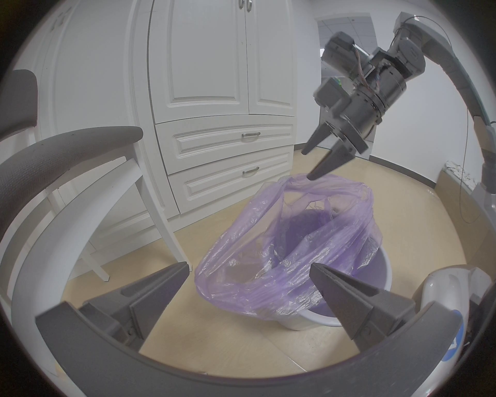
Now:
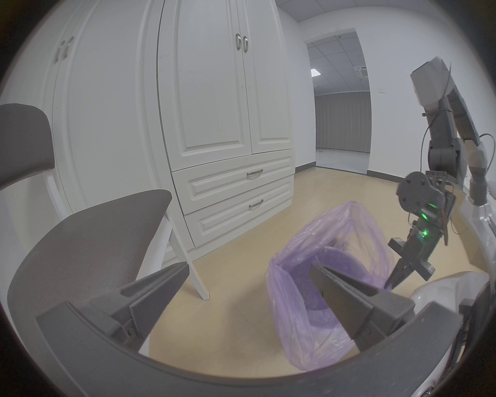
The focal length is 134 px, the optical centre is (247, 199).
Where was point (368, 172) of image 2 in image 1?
[370, 157]
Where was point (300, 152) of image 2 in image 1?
[301, 129]
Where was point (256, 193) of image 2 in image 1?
[251, 159]
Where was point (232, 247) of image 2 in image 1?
[221, 216]
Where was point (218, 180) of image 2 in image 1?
[208, 138]
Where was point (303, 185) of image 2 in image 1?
[303, 162]
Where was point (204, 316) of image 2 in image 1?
[184, 290]
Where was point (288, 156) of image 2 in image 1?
[289, 123]
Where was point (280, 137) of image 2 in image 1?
[281, 101]
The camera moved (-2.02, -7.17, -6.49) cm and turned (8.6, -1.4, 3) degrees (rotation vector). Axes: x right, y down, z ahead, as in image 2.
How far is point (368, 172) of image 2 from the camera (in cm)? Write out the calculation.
Same point in image 1: (370, 157)
Lens distortion: too large to triangulate
Estimated depth ≈ 159.2 cm
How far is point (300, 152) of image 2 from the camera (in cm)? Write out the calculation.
Same point in image 1: (301, 129)
Lens distortion: too large to triangulate
Estimated depth ≈ 191.9 cm
